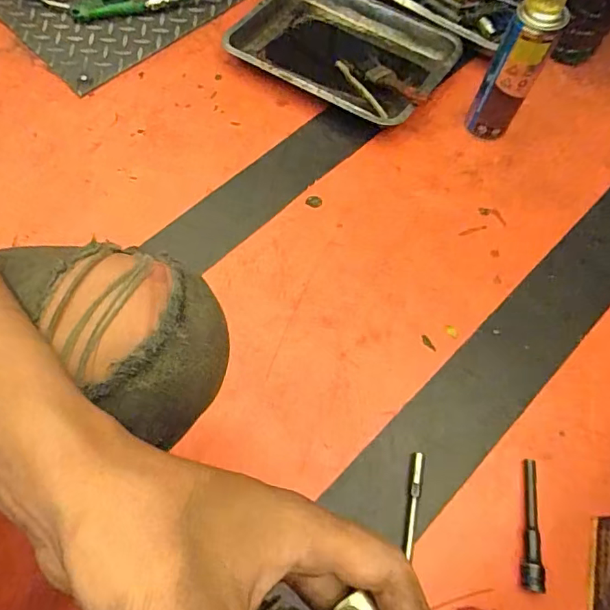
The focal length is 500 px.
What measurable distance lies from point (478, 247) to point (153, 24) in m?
0.709

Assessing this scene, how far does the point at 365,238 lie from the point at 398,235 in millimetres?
51

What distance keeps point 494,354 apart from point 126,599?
60.1 cm

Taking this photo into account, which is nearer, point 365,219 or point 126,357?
point 126,357

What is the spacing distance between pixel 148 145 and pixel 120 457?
71.6cm

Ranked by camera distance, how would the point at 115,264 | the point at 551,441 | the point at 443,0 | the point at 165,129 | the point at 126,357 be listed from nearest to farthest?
the point at 126,357 → the point at 115,264 → the point at 551,441 → the point at 165,129 → the point at 443,0

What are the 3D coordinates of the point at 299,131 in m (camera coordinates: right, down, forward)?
(-0.010, -0.284, 0.802)

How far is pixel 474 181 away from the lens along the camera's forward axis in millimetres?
786

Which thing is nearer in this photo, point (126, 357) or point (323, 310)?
point (126, 357)

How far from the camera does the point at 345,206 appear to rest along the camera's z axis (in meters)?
0.753

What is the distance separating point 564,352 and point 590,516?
0.190 meters

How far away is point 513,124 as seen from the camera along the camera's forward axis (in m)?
0.827

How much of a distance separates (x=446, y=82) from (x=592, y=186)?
28.5 cm

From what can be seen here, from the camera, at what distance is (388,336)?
667mm

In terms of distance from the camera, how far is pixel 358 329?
66.6cm

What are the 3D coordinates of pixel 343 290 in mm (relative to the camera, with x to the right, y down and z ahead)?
(51, -22, 693)

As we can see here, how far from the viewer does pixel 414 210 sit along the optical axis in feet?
2.492

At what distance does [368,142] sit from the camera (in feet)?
2.647

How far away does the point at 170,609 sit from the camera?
0.473ft

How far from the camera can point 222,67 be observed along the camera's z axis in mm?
853

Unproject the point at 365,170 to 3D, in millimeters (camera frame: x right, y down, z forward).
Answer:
(94, -213, 785)

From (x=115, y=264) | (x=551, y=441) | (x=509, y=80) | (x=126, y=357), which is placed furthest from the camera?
(x=509, y=80)

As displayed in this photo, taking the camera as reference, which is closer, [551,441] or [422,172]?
[551,441]
